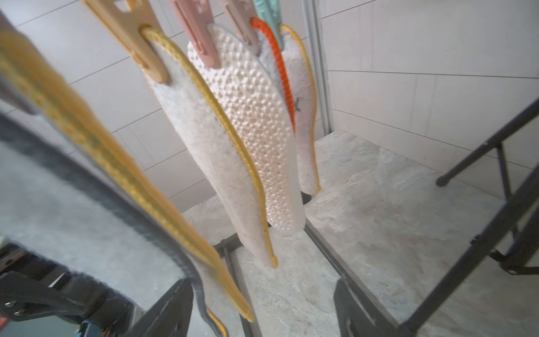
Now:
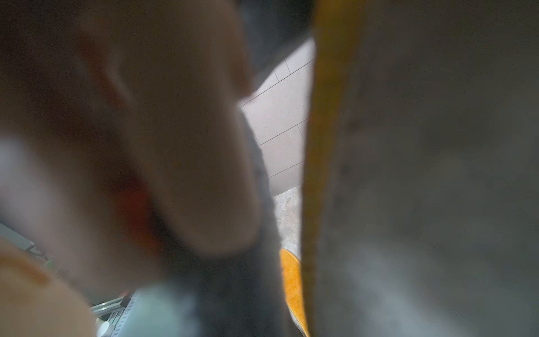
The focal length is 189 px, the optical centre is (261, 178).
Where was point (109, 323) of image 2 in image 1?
out of view
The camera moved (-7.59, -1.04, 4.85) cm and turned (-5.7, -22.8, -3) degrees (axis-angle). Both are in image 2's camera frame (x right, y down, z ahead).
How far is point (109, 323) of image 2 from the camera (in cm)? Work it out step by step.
Same point in image 1: out of view, so can't triangulate
Depth ~ 65.5 cm
